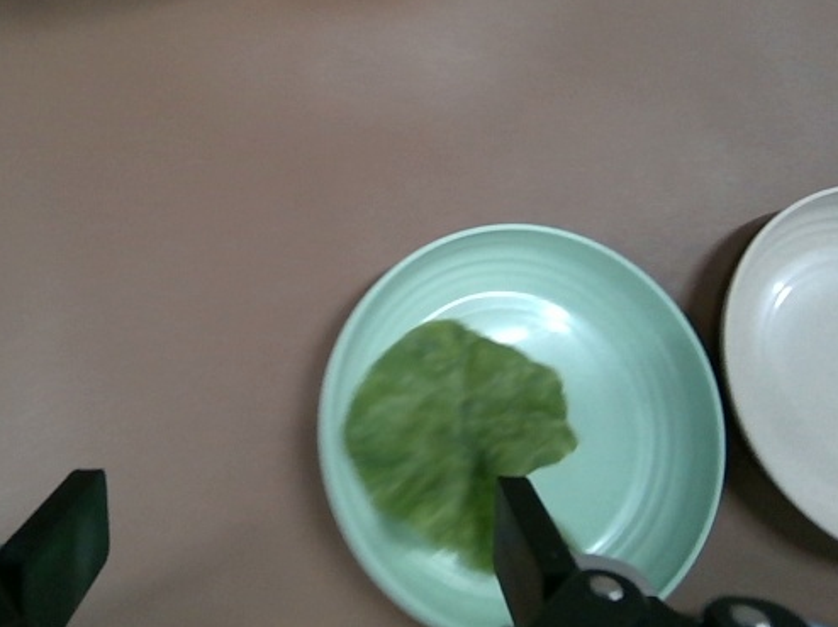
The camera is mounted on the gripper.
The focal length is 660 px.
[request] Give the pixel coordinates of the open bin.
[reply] I can't find the open bin in this picture.
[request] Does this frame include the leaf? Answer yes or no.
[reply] yes
